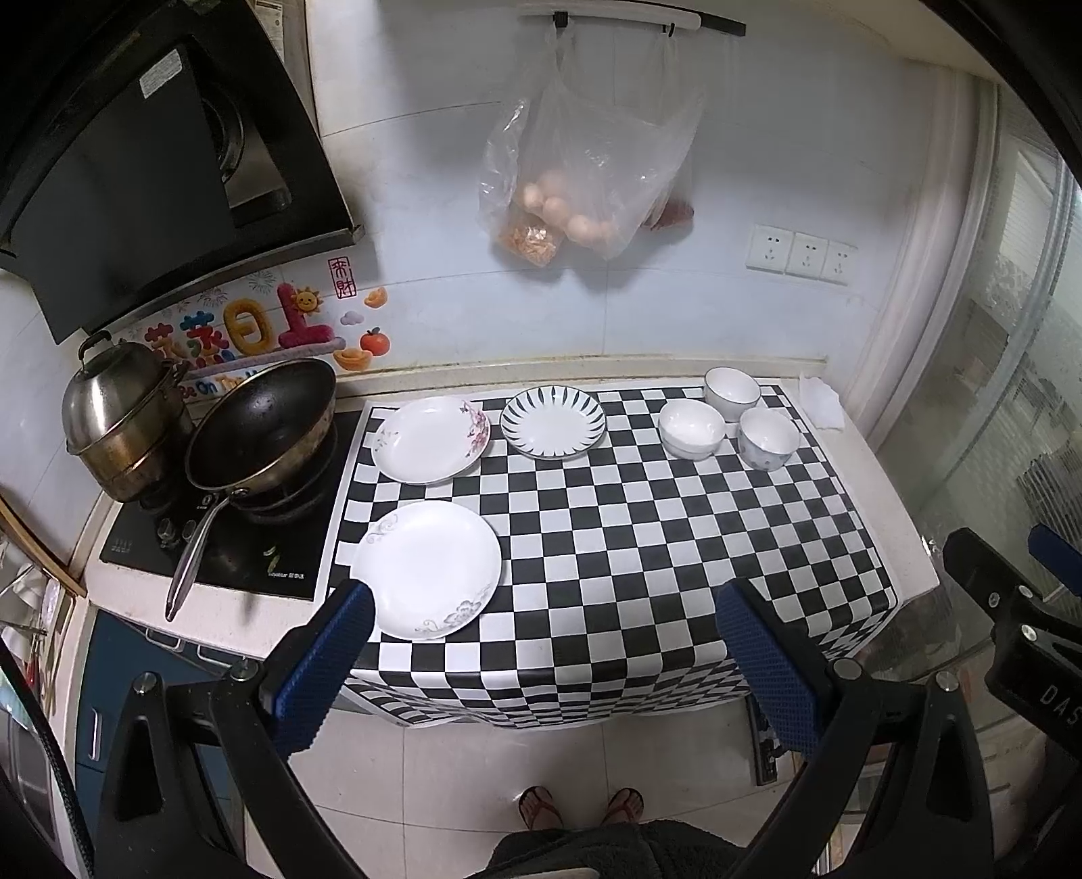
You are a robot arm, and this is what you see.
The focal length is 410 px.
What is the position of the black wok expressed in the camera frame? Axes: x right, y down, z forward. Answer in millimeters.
(-568, -67, 672)
